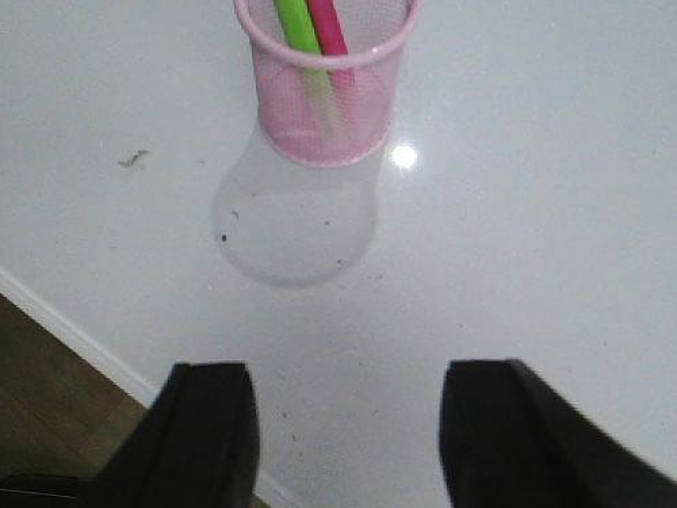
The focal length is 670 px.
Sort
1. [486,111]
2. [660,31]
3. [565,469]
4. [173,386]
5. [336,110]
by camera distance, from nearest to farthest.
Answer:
[565,469] < [173,386] < [336,110] < [486,111] < [660,31]

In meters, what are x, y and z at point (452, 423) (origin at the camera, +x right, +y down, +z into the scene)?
(0.018, 0.026, 0.104)

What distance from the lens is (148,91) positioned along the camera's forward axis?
0.41 m

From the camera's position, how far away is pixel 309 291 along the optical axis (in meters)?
0.36

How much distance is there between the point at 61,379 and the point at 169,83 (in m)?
0.83

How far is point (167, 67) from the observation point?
414 millimetres

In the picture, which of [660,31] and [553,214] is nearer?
[553,214]

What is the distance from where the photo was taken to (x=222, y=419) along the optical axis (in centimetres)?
9.7

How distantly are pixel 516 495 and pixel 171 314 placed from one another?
0.29m

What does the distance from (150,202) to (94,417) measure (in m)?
0.81

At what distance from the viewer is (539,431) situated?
0.09m

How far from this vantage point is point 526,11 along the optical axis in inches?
17.43

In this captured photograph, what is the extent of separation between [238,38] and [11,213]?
17.4 centimetres

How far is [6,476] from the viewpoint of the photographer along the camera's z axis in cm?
103.7

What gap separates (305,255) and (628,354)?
0.18m

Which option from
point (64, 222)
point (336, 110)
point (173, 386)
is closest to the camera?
point (173, 386)

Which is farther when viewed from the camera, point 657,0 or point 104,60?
point 657,0

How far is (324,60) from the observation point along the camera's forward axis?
0.30 metres

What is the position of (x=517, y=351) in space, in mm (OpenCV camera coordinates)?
(92, 50, 347)

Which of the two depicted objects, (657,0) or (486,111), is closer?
(486,111)

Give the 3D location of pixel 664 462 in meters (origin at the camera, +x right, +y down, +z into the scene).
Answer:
(0.155, 0.099, 0.326)

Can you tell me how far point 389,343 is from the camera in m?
0.35

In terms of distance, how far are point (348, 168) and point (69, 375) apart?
2.880ft
